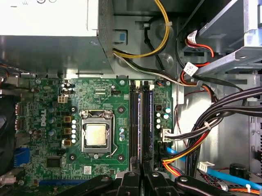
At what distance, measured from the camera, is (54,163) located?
0.250 meters

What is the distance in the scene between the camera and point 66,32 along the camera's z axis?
115mm

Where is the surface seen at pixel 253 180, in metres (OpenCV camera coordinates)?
(0.174, 0.114, 0.227)

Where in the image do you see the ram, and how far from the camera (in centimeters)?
(147, 123), 24.4 centimeters

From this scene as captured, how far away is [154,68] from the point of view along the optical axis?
27.0 cm

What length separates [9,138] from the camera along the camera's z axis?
0.198 m

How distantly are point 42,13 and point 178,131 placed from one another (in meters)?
0.241

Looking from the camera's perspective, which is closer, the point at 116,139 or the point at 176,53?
the point at 176,53

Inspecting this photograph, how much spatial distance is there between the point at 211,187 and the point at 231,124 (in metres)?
0.232

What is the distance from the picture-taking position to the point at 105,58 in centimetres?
17.3

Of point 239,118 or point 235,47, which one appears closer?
point 235,47

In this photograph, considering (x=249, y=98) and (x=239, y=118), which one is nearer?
(x=249, y=98)

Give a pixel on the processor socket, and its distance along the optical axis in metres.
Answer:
(97, 136), 0.249 metres

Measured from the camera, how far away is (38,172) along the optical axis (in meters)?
0.250

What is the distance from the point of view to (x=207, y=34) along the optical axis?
19.9cm

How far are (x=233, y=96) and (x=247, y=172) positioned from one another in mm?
127

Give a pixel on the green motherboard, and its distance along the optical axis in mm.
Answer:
[49,135], 252 mm

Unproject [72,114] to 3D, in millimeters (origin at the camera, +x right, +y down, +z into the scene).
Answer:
(-91, 22, 254)

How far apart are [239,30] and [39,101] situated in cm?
28.9

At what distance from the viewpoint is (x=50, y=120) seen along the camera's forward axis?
9.64 inches
